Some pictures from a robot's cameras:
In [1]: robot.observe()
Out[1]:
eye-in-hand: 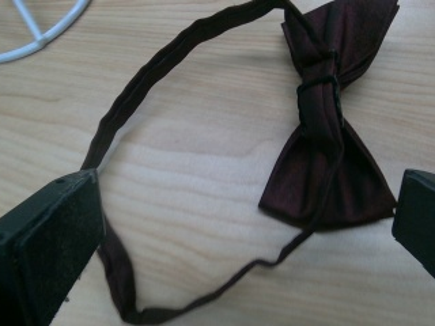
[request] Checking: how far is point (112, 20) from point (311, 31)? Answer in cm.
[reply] 13.6
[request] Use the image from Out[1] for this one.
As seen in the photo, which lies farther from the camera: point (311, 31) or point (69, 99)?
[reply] point (69, 99)
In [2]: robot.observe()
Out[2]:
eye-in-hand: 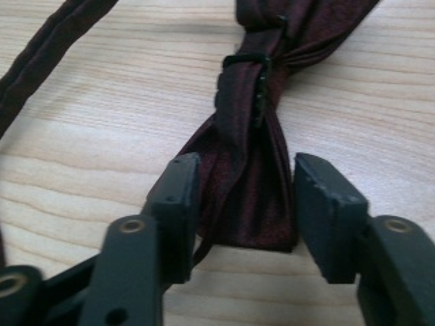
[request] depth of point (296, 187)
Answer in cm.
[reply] 8.9
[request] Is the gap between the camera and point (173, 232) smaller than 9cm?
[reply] yes
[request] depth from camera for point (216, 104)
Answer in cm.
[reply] 9.6
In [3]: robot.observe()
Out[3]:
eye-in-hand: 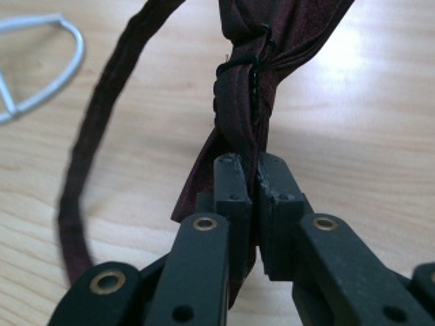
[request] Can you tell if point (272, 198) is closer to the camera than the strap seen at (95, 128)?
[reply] yes
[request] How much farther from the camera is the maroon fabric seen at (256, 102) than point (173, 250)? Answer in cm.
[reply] 3.7
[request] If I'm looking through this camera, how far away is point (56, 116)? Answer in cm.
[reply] 21.4
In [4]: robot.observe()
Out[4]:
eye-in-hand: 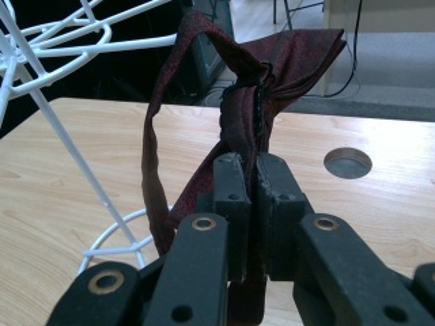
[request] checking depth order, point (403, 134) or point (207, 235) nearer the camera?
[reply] point (207, 235)
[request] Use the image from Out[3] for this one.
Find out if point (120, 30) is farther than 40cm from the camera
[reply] no
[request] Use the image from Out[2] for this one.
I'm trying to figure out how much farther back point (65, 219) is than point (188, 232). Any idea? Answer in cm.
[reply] 5.0
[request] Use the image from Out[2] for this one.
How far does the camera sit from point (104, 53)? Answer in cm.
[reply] 14.2
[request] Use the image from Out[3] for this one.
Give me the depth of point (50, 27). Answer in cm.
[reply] 27.7
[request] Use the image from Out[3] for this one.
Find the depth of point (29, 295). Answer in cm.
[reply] 14.8
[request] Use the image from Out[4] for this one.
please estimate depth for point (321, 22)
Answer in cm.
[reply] 219.3
